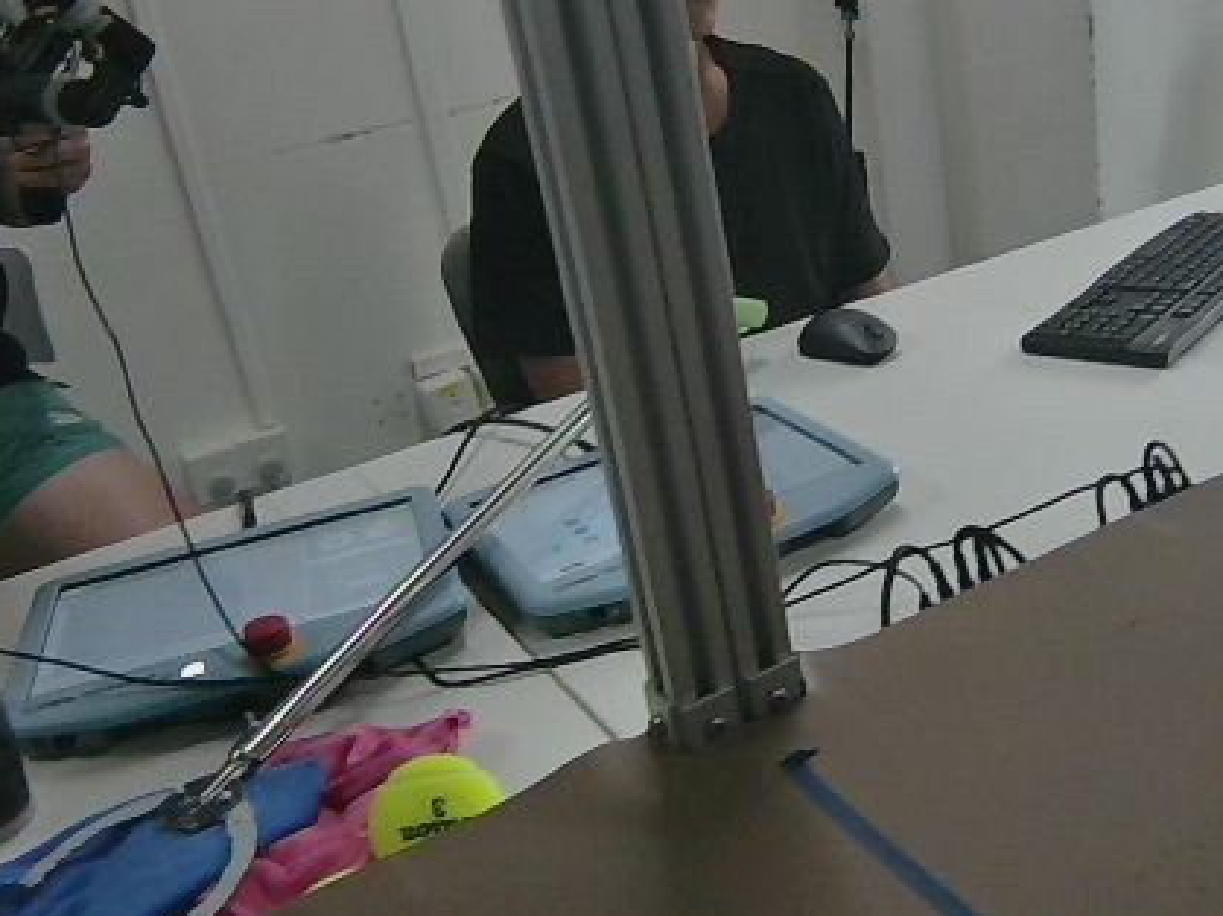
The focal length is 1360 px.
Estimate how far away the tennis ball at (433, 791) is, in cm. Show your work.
Real size ≈ 5.8 cm
Endpoints: (370, 821), (481, 770)
Size in pixels = √((481 - 370)² + (821 - 770)²) = 122 px
Distance = focal length × real size / size in pixels = 1360 × 5.8 / 122 = 64.7 cm
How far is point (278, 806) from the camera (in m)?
0.73
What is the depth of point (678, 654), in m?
0.57
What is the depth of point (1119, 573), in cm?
68.7
